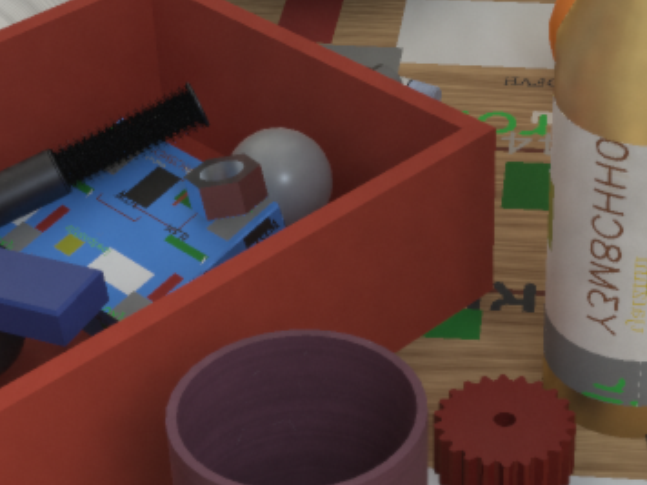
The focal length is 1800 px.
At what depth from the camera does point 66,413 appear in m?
0.568

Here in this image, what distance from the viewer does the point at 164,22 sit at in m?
0.789

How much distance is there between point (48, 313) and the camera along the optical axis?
23.94 inches

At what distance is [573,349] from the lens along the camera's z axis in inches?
24.75

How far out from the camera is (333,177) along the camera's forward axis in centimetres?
74.6

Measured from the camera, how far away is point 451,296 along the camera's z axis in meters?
0.696

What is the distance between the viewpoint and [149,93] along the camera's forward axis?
31.91 inches

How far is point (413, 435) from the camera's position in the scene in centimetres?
50.6

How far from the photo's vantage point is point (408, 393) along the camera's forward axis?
53.0 centimetres

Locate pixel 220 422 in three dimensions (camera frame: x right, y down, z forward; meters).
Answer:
(-0.031, 0.055, 0.552)
